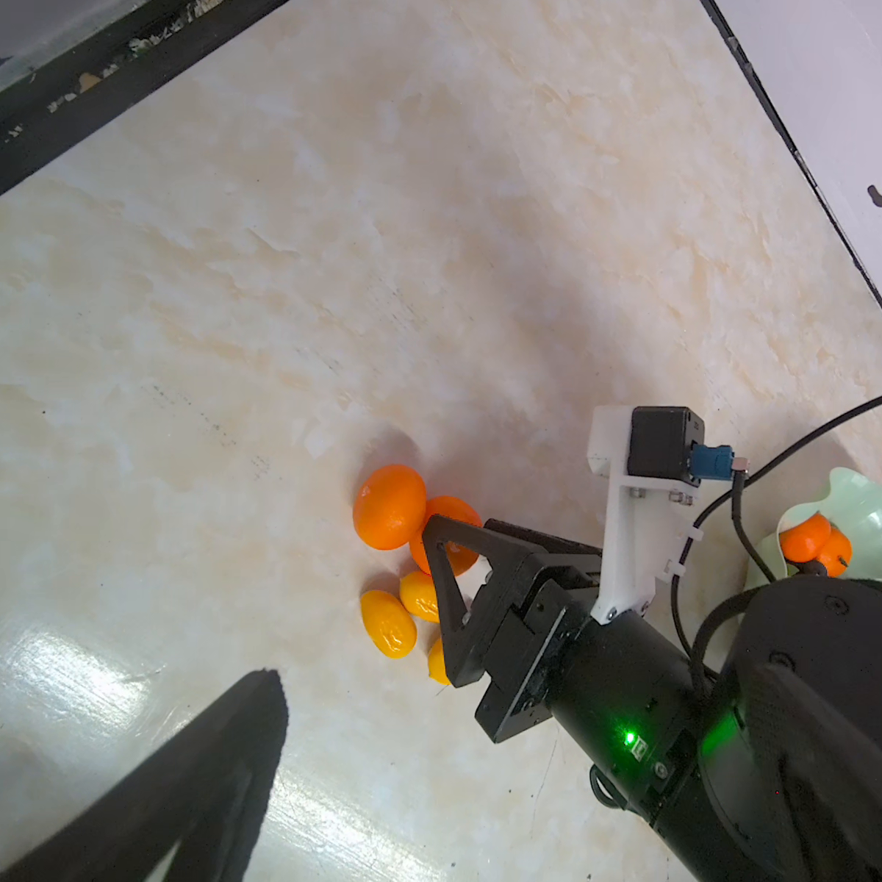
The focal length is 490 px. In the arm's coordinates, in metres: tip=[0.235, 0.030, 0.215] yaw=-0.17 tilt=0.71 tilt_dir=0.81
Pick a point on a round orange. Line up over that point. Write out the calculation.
Round orange: at (800, 540)
Where the gripper would land: (347, 554)
Gap right in the picture ≈ 0.355 m
Gap up in the picture ≈ -0.011 m (measured in the arm's xy plane; from this camera angle, the point appears above the landing spot)
Picture right, in the arm's axes = (cos(yaw), sin(yaw)) = (cos(-0.17), sin(-0.17)) = (0.986, -0.169)
Picture up, in the arm's axes = (-sin(yaw), cos(yaw)) = (0.169, 0.986)
Move = gap right × picture right + gap up × picture up = 0.355 × (0.986, -0.169) + (-0.011) × (0.169, 0.986) = (0.348, -0.071) m
Target = tip + move = (0.235, 0.030) + (0.348, -0.071) = (0.583, -0.041) m
Length of the move = √(0.348² + (-0.071)²) = 0.355 m
Lined up before the move (within 0.02 m)? 0.355 ≥ 0.02, so no
